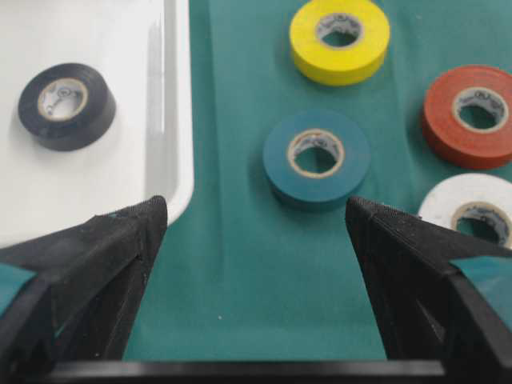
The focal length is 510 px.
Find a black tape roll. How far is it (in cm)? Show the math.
Pixel: (66, 107)
Opposite edges: (26, 128), (106, 86)
Apparent span = √((106 - 26)² + (128 - 86)²) = 90 px
True span ≈ 6.4 cm
Distance = focal length · true span / apparent span = 510 · 6.4 / 90 = 36.3 cm
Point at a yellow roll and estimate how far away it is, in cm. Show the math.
Pixel: (328, 64)
Opposite edges: (291, 42), (388, 42)
Apparent span = 388 - 291 = 97 px
True span ≈ 7.1 cm
Distance = focal length · true span / apparent span = 510 · 7.1 / 97 = 37.3 cm
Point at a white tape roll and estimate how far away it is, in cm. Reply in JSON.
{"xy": [477, 196], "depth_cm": 31.6}
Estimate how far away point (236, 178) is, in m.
0.357
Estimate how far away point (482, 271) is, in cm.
9.6
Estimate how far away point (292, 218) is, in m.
0.341
